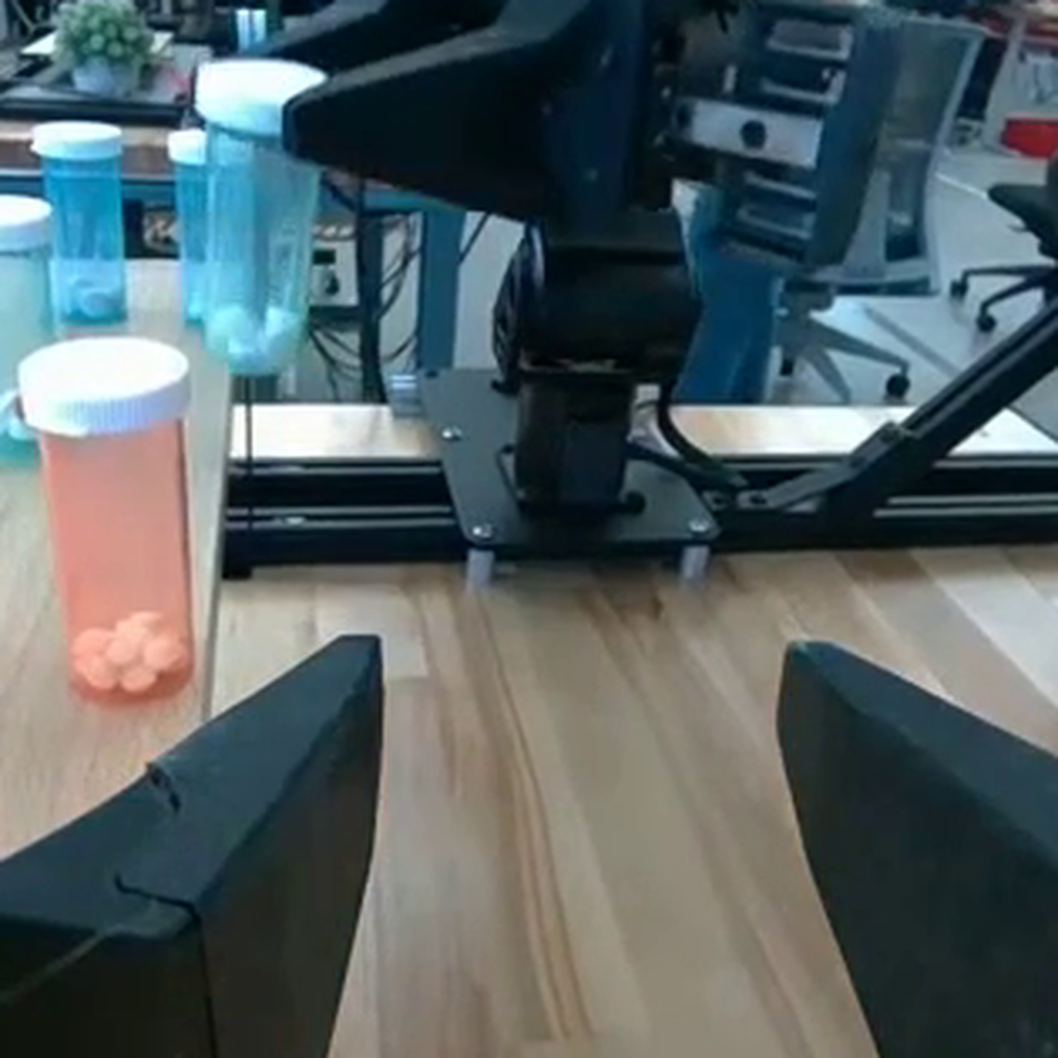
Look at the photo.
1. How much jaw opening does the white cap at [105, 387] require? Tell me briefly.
1.0 inches
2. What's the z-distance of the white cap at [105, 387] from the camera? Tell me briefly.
About 6.6 inches.
